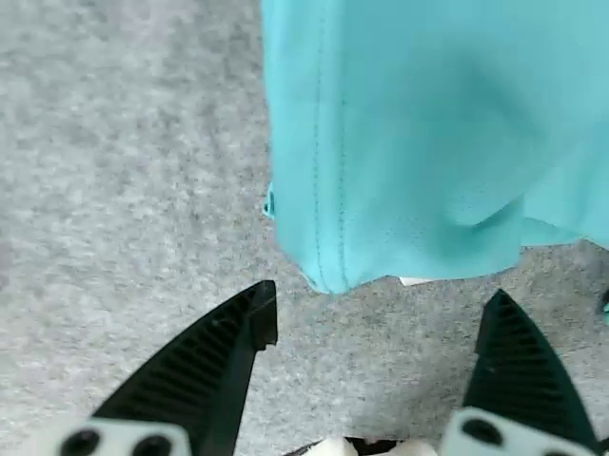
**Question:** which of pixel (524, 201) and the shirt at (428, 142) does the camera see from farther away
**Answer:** pixel (524, 201)

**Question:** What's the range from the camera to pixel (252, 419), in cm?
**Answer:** approximately 24cm

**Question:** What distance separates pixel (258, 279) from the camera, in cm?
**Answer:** approximately 18cm

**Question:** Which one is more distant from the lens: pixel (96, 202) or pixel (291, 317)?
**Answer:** pixel (291, 317)

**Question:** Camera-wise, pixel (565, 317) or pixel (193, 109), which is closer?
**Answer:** pixel (193, 109)

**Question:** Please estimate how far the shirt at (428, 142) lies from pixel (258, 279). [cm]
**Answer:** approximately 9cm

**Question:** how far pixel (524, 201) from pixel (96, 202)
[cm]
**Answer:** approximately 14cm

